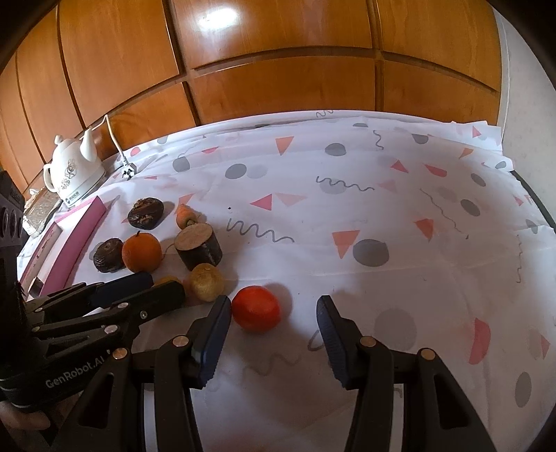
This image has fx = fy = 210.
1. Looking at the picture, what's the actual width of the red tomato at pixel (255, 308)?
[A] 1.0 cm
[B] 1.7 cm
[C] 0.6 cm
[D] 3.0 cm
[D] 3.0 cm
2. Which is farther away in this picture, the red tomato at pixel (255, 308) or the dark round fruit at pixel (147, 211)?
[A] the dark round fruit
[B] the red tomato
[A] the dark round fruit
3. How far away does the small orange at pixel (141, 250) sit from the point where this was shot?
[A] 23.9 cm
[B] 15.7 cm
[B] 15.7 cm
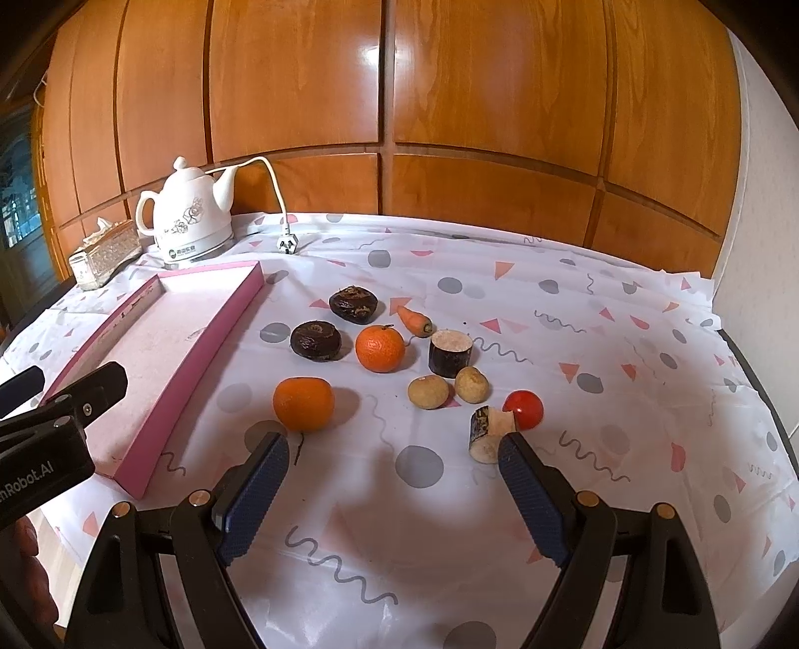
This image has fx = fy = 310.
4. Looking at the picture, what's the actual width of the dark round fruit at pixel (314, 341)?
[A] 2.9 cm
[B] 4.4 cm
[B] 4.4 cm
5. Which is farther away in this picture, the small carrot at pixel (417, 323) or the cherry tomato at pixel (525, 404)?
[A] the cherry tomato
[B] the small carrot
[B] the small carrot
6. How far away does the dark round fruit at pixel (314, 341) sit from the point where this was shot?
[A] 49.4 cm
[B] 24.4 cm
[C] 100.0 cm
[B] 24.4 cm
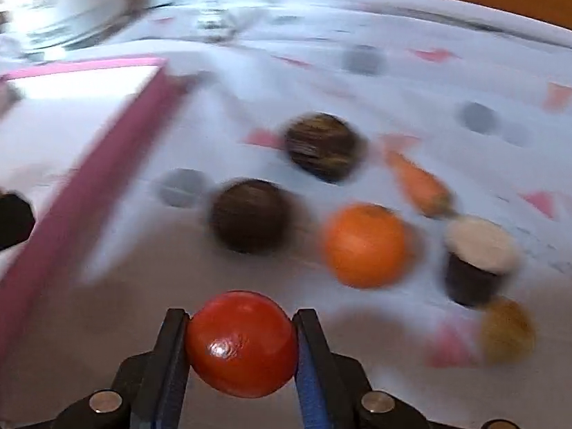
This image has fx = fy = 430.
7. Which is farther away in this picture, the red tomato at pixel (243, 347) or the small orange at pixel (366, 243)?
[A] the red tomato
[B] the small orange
[B] the small orange
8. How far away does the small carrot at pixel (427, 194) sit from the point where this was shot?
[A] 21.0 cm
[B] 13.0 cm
[A] 21.0 cm
